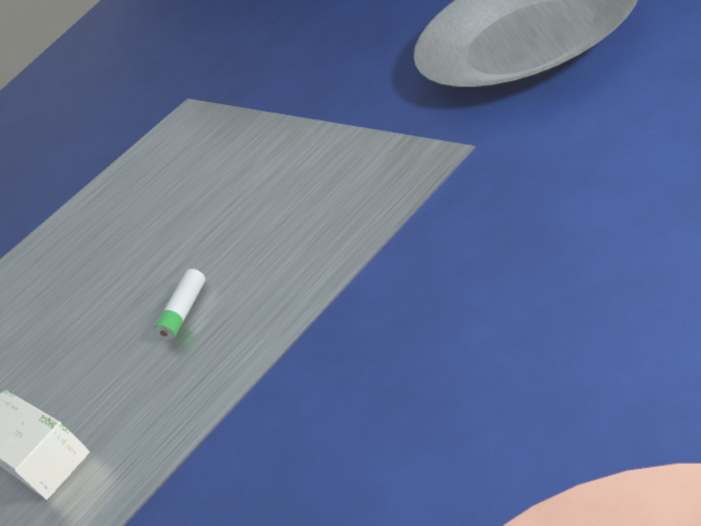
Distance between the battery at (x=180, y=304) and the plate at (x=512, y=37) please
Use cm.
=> 31.3 cm
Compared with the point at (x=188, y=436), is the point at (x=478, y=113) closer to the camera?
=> no
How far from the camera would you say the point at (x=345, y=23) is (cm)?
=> 80.7 cm
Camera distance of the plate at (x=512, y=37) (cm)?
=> 65.3 cm
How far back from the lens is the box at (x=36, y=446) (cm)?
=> 48.4 cm
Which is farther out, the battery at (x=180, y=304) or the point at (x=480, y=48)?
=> the point at (x=480, y=48)
